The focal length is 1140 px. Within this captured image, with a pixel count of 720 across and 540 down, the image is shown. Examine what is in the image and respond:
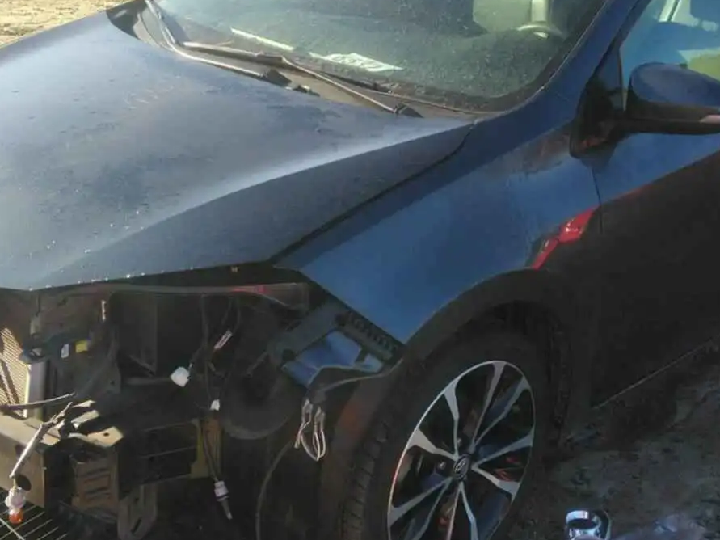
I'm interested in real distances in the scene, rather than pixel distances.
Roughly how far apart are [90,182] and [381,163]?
69cm

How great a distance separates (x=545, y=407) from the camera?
3.14 m

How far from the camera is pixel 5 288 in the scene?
7.85 ft

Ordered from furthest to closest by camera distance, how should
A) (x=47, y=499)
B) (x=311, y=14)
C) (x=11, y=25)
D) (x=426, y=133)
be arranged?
(x=11, y=25) → (x=311, y=14) → (x=426, y=133) → (x=47, y=499)

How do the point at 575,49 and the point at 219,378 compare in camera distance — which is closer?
the point at 219,378

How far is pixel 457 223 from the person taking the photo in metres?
2.68

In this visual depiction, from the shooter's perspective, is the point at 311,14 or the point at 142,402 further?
the point at 311,14

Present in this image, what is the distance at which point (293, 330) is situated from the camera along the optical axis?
250 centimetres

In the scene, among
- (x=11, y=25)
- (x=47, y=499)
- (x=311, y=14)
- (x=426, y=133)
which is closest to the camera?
(x=47, y=499)

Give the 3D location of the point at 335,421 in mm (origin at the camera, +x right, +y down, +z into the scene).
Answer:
(-53, 330, 2552)

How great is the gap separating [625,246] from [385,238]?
0.91m

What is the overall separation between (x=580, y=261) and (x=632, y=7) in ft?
2.58

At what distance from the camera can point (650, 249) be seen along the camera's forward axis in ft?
10.7

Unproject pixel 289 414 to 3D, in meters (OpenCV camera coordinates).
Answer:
(-0.15, 0.31, 2.49)

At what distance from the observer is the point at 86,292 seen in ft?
7.92

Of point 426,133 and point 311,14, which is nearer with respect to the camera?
point 426,133

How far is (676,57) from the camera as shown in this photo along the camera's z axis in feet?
11.0

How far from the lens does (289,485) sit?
8.45 feet

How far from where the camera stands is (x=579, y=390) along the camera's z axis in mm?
3226

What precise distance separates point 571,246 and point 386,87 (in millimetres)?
684

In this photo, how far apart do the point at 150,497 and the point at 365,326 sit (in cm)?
59

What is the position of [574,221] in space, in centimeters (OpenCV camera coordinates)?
(56, -13, 296)

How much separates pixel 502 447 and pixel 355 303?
0.79 meters
